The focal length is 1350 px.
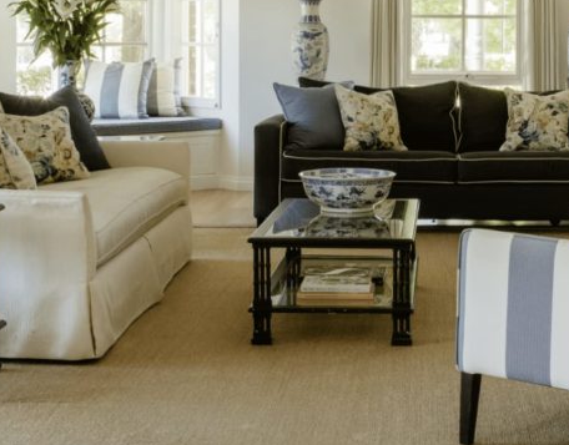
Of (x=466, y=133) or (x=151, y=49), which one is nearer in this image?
(x=466, y=133)

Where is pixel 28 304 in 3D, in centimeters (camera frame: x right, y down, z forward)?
(-87, 28, 458)

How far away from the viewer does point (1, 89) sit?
27.4 feet

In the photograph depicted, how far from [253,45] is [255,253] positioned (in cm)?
487

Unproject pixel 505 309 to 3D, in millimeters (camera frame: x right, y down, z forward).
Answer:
(578, 227, 3557)

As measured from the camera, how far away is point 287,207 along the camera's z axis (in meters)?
5.69

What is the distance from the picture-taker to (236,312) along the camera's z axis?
5.52 meters

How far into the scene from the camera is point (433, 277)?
20.7ft

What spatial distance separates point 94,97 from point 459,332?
20.4 feet

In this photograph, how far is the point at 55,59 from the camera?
879cm

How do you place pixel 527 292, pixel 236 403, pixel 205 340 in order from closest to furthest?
pixel 527 292 < pixel 236 403 < pixel 205 340

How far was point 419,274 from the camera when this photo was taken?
6370 mm

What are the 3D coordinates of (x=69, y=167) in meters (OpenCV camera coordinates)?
(-0.95, -0.24, 5.95)

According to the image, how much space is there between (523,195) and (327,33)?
7.62ft

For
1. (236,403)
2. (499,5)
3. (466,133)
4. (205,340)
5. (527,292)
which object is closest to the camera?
(527,292)

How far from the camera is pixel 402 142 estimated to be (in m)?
7.96

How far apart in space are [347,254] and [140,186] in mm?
1143

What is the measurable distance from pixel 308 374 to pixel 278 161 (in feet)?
10.4

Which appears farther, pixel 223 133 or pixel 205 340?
pixel 223 133

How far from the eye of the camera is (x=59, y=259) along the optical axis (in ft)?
14.9

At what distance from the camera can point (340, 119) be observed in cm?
779

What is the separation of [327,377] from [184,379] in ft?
1.55

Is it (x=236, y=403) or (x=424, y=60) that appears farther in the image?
(x=424, y=60)
